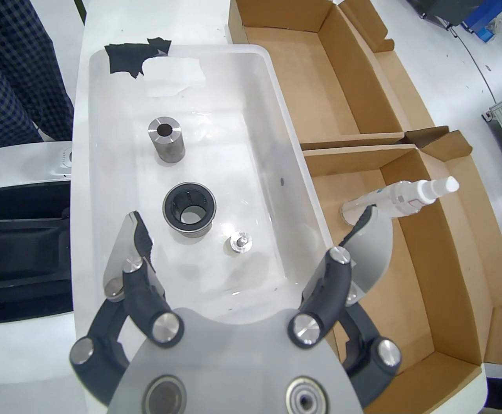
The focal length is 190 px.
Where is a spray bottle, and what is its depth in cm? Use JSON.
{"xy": [407, 191], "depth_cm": 18.7}
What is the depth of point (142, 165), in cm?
25.4
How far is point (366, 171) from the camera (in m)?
0.313
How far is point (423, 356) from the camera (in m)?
0.246
